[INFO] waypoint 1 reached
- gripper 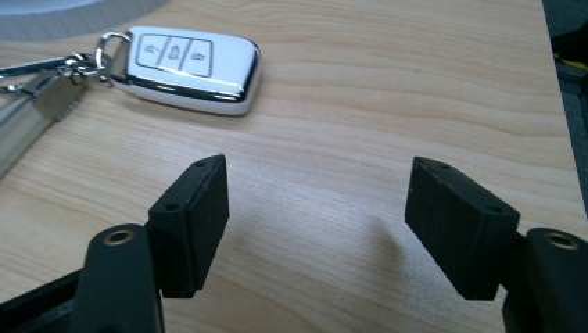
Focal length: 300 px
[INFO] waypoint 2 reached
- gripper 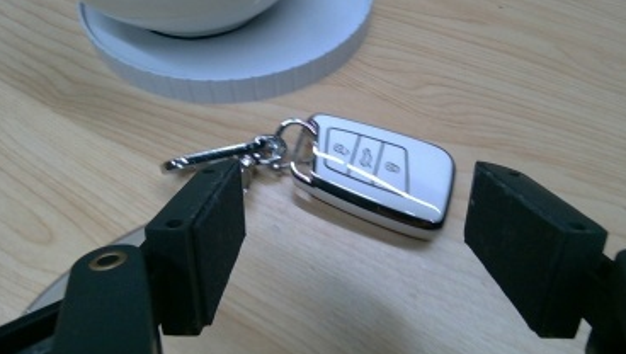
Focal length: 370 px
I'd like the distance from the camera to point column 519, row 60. ~20.8 cm
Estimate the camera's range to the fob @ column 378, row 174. ~14.5 cm
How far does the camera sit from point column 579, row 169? ~16.8 cm
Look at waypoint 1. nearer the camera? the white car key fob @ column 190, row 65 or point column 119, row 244 Point column 119, row 244
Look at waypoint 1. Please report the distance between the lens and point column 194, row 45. ~13.6 cm
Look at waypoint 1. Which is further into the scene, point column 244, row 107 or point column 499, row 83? Point column 499, row 83
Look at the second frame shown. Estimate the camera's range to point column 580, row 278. ~6.6 cm
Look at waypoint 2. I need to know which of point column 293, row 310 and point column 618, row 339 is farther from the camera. Point column 293, row 310
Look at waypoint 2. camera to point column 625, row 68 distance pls ~20.6 cm
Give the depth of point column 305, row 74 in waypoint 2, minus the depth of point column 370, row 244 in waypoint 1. 7.6 cm
